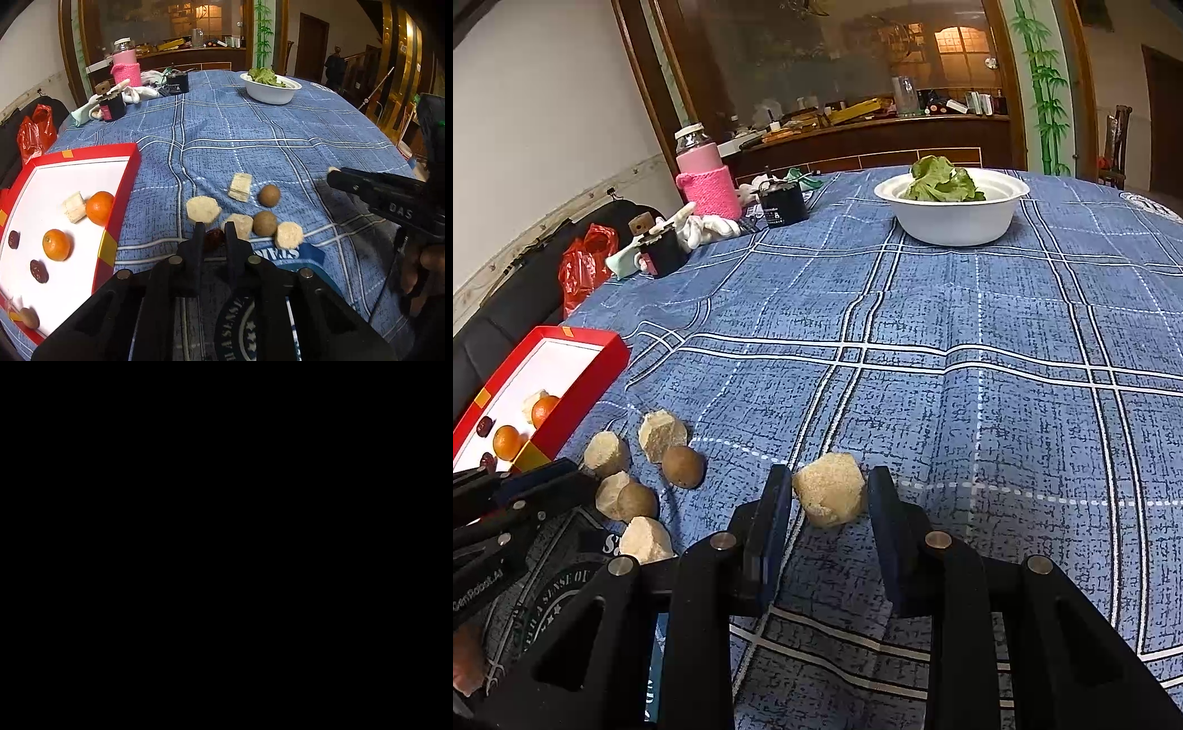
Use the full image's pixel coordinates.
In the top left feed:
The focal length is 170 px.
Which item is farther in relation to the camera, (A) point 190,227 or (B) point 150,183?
(B) point 150,183

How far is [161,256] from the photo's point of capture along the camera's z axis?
13.0 centimetres

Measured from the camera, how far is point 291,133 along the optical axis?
0.260m

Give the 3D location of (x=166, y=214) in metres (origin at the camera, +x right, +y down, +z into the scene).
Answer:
(-0.045, 0.031, 0.156)

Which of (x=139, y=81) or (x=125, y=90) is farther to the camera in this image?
(x=139, y=81)

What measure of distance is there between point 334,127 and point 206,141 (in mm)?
295

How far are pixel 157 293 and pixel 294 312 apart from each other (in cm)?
5.9

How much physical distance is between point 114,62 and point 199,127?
36.0 centimetres

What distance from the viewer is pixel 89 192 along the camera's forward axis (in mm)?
174

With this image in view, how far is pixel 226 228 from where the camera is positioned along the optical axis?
0.357 feet

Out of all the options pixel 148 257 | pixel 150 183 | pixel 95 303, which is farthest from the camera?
pixel 150 183

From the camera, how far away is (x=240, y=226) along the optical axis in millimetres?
137

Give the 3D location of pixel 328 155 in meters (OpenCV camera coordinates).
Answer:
(0.179, -0.041, 0.222)

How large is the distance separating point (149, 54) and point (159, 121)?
40.33 inches

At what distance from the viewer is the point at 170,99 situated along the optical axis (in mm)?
339

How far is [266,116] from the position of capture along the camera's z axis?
11.95 inches

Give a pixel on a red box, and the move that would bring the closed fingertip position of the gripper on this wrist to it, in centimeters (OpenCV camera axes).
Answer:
(122, 194), offset (-9.2, -2.2, 2.6)

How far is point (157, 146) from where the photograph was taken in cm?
20.7
